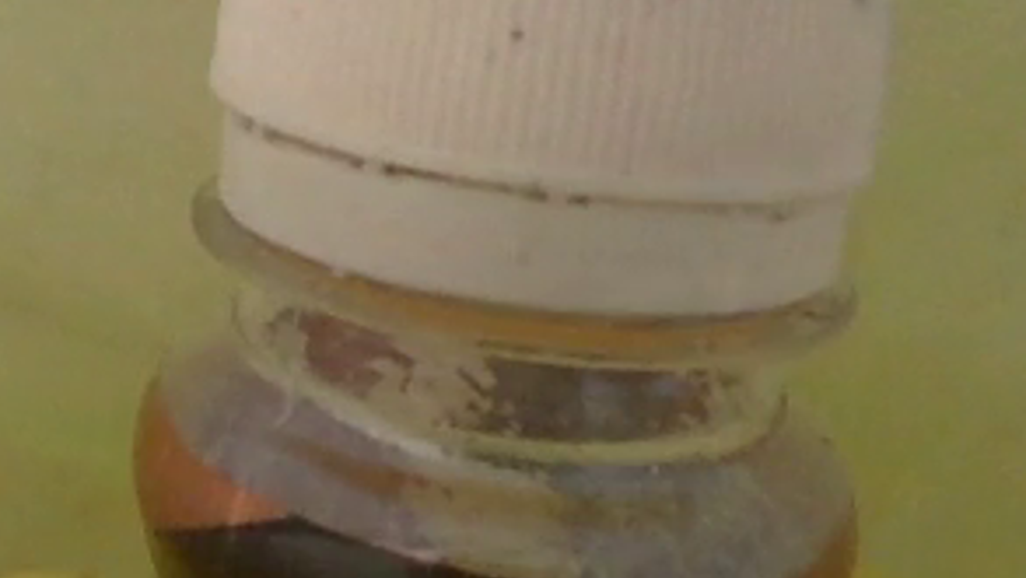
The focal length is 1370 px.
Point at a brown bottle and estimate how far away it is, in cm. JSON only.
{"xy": [498, 523], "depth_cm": 6.6}
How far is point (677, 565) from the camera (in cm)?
6.5
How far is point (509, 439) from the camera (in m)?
0.070
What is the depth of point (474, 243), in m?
0.068
